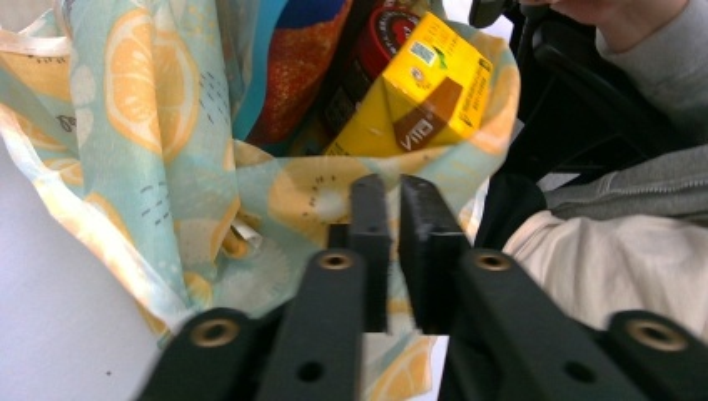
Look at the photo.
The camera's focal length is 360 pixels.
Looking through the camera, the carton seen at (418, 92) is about five inches away.
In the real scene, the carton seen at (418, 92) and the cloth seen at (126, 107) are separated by four inches, point to point.
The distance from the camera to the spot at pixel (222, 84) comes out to five inches.
